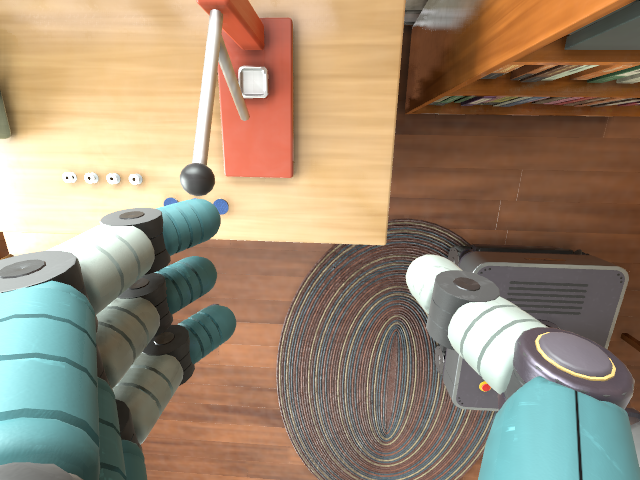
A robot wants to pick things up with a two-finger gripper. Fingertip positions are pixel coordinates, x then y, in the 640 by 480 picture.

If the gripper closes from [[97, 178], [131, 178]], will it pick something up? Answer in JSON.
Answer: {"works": false, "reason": "blocked"}

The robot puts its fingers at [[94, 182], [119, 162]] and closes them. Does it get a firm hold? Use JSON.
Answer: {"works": false, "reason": "slips"}

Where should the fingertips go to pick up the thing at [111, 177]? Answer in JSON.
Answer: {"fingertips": [[109, 166], [116, 188]]}

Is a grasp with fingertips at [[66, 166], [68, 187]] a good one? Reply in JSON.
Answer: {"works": true}

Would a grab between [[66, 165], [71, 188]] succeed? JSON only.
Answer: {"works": true}

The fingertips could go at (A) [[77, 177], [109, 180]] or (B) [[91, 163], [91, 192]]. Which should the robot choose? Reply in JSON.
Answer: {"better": "B", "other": "blocked"}

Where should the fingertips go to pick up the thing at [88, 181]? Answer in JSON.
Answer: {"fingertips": [[88, 166], [95, 189]]}

